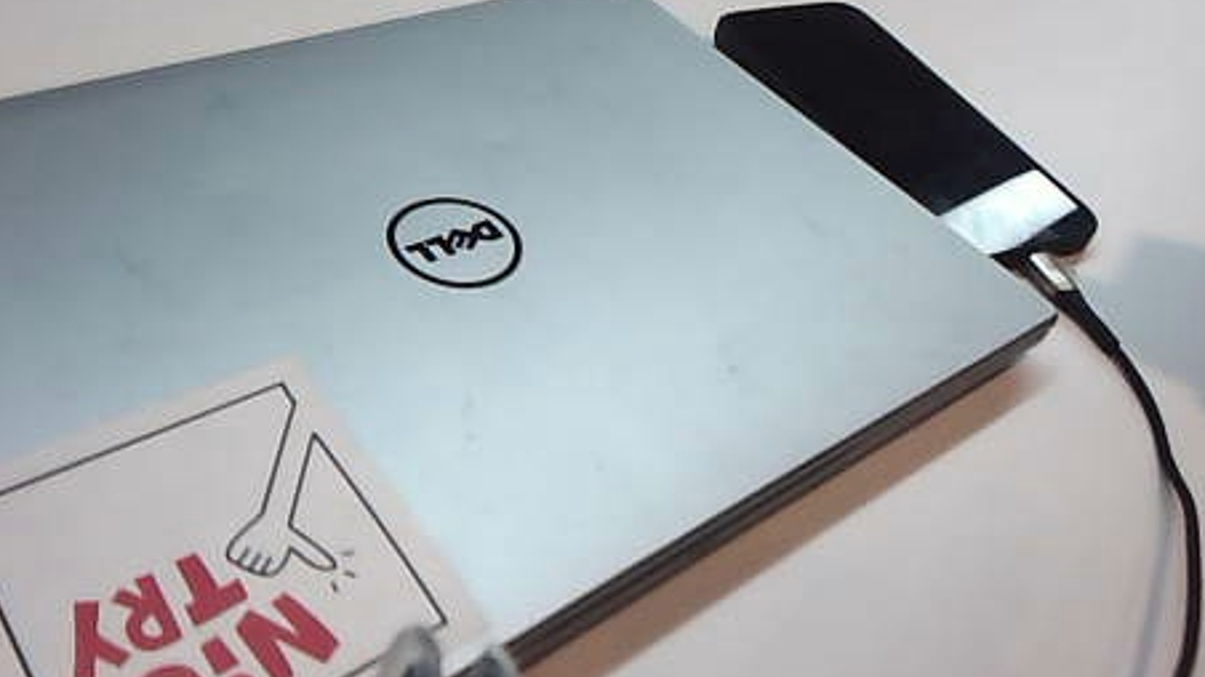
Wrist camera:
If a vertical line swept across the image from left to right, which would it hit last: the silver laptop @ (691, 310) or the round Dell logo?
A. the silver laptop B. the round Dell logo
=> A
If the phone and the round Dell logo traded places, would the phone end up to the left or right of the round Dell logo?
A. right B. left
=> B
